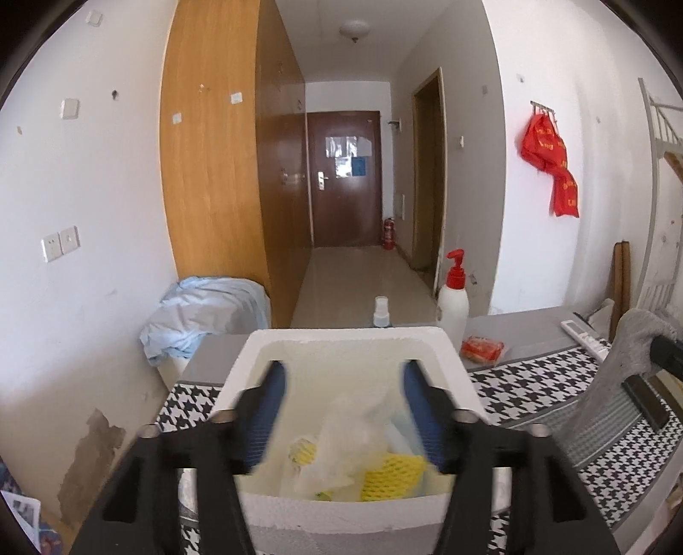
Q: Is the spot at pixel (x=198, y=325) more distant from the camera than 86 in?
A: no
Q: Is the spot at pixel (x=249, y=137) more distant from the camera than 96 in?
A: no
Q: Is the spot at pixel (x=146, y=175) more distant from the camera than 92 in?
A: no
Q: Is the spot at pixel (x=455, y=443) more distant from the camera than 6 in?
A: no
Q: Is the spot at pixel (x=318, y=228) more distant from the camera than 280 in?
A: no
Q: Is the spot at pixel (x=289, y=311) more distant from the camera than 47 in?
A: yes
